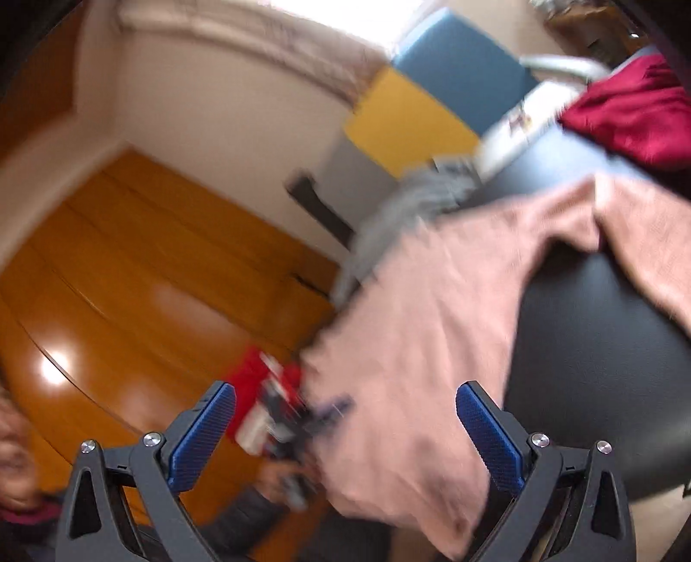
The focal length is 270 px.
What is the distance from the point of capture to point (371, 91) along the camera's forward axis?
0.827 metres

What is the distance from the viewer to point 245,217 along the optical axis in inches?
65.99

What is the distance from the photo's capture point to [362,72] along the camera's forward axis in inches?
32.50

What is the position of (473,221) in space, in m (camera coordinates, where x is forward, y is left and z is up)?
(0.385, -0.213, 0.127)

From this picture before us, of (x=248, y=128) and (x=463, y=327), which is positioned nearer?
(x=463, y=327)

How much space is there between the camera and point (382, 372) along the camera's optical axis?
0.386m

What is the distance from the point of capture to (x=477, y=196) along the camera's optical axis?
0.439 metres

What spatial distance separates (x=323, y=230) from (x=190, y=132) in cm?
115.7

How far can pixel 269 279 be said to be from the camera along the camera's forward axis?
1558 mm

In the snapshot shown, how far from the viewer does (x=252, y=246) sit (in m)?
1.600

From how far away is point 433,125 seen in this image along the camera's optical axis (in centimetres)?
80.5

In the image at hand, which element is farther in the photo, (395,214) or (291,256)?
(291,256)

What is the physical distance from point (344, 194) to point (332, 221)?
0.204 meters

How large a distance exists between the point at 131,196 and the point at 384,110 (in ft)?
5.422

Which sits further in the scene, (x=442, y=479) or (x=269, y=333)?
(x=269, y=333)

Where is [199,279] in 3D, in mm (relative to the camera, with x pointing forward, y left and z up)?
(1325, 808, 110)

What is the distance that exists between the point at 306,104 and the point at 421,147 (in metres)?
0.679
